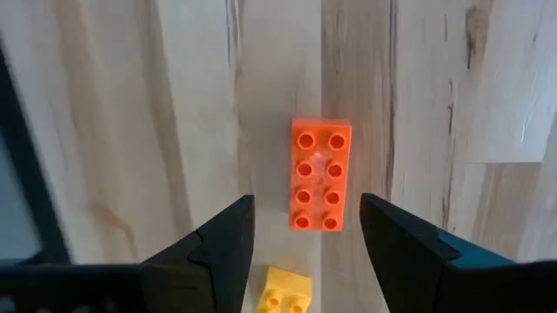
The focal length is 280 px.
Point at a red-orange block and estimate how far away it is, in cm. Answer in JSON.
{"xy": [321, 174], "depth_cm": 15.3}
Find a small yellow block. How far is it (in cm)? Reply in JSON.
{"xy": [283, 291], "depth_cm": 18.6}
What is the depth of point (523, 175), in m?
0.171
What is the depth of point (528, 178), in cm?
17.1
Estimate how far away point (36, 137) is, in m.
0.180
